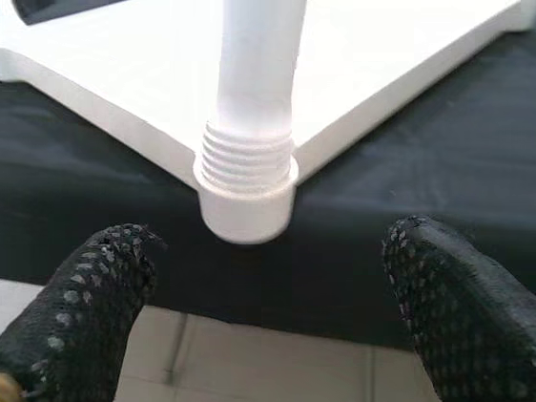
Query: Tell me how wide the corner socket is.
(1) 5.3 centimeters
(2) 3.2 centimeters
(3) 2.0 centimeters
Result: 1
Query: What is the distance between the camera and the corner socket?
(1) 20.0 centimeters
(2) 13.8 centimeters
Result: 1
